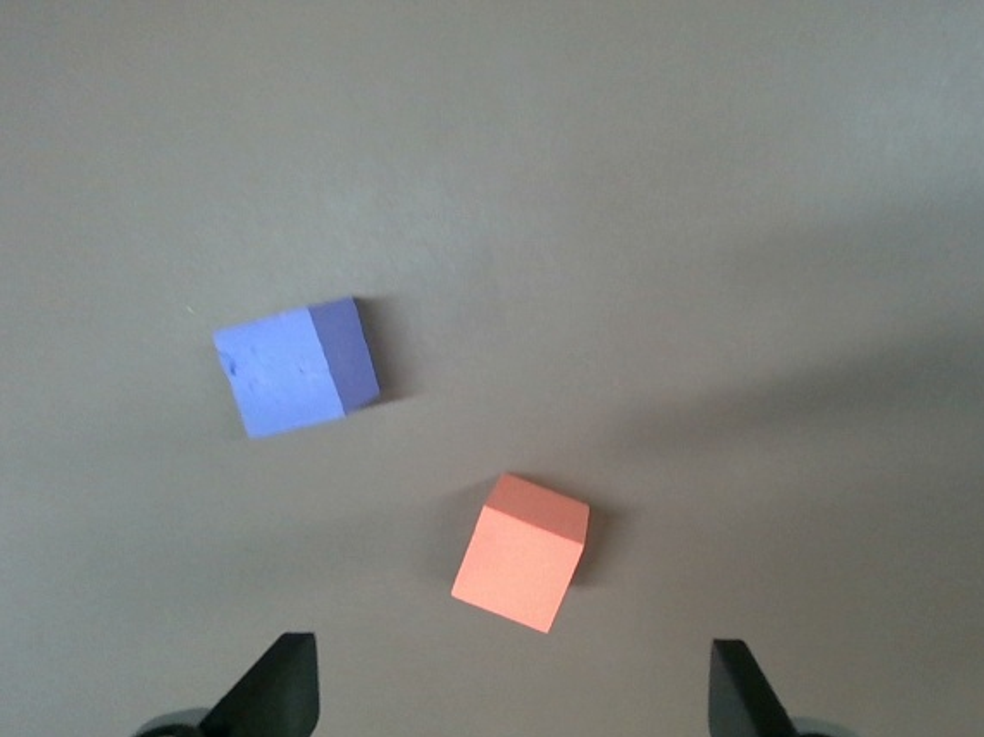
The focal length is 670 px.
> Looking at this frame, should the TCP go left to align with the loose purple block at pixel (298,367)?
yes
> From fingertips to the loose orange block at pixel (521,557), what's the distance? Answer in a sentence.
The fingertips are 20.4 cm from the loose orange block at pixel (521,557).
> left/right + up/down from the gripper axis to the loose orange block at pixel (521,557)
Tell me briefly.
Move 1.0 cm left and 3.1 cm down.
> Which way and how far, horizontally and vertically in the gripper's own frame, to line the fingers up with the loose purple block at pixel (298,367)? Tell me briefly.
You'd move 12.8 cm left and 7.3 cm up.
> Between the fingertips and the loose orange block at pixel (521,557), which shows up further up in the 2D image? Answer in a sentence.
The loose orange block at pixel (521,557) is further up in the 2D image.
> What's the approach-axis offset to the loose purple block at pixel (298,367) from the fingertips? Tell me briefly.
Around 19.9 cm forward.
